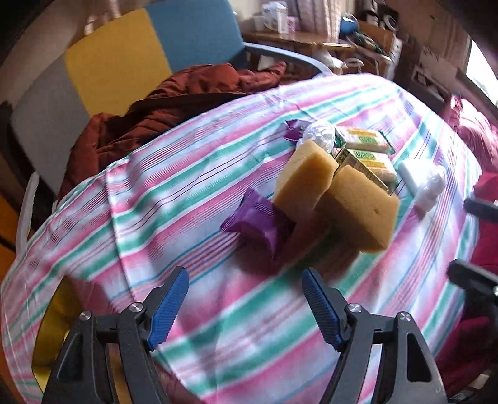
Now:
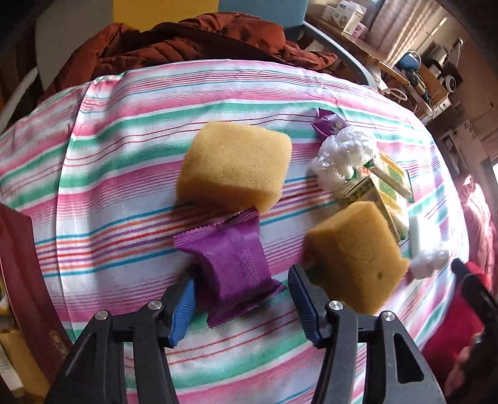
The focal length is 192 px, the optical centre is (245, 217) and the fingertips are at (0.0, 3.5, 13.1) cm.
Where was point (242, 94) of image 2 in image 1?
[227, 138]
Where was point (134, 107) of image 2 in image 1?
[154, 179]
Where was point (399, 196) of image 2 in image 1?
[378, 154]
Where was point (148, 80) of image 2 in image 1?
[152, 155]
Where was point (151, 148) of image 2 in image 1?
[182, 202]
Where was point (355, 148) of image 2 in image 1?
[318, 140]
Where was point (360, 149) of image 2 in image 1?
[322, 139]
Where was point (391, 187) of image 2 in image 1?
[367, 151]
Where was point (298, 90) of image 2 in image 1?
[265, 114]
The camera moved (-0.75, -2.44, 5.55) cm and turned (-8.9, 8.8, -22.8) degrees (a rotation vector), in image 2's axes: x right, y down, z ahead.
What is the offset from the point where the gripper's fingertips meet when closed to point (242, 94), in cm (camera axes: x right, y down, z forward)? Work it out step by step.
Match in image 1: (227, 138)
Lens distortion: too large to triangulate
Depth: about 18.7 cm
Right of the camera: about -0.3 cm
Down from the camera: about -14.0 cm
From the fingertips = (right, down, depth) - fingertips = (-0.3, -14.0, 18.7) - (0.0, 3.5, 13.1) = (-0.3, -17.5, 5.6) cm
Would closing now pinch that exact spot? no
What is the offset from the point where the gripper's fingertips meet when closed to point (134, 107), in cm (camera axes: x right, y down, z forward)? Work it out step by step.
Match in image 1: (154, 179)
Lens distortion: too large to triangulate
Depth: about 15.1 cm
Right of the camera: about -11.5 cm
Down from the camera: about -11.4 cm
From the fingertips = (right, down, depth) - fingertips = (-11.5, -11.4, 15.1) - (0.0, 3.5, 13.1) = (-11.5, -14.9, 2.0) cm
Would closing now pinch that exact spot? no
